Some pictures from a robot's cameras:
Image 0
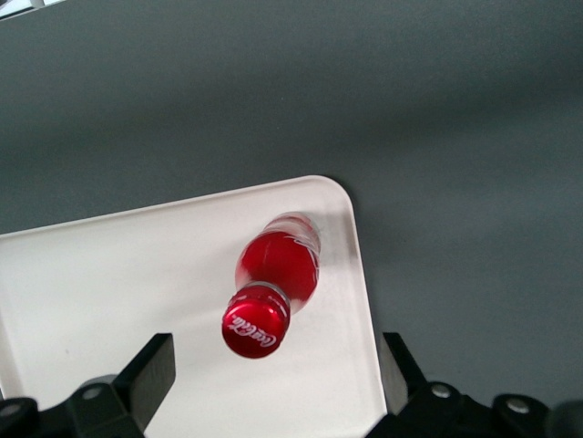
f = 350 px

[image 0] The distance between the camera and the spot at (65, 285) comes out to 337 millimeters.
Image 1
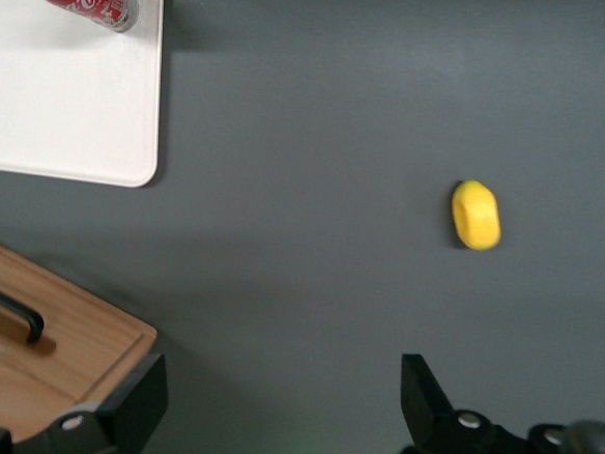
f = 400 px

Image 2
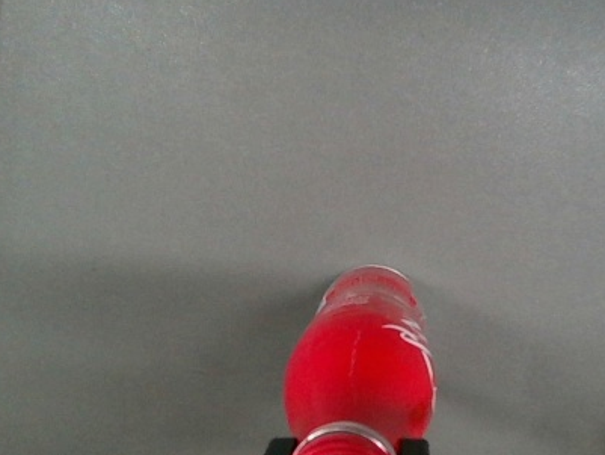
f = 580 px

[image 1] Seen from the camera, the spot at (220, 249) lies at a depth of 523 millimeters.
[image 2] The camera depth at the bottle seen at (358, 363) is 163 millimeters.
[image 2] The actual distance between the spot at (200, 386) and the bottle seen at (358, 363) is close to 165 millimeters.
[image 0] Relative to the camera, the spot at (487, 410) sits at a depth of 95 millimeters.
